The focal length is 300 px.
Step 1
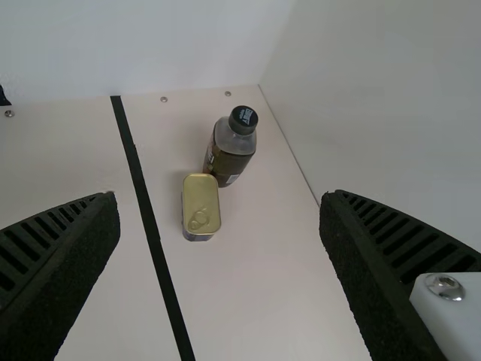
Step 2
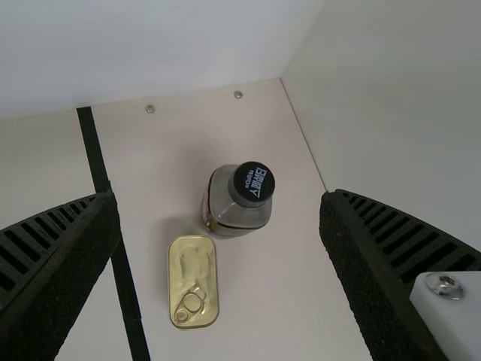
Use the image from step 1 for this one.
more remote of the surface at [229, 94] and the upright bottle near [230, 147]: the surface at [229, 94]
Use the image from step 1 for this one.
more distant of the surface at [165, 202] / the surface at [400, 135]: the surface at [165, 202]
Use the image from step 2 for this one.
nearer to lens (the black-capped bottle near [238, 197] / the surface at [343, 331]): the black-capped bottle near [238, 197]
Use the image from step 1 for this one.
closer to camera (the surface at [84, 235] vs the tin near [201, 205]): the surface at [84, 235]
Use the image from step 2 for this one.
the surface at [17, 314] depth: 6.1 centimetres
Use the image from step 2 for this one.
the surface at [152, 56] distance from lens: 36.5 centimetres
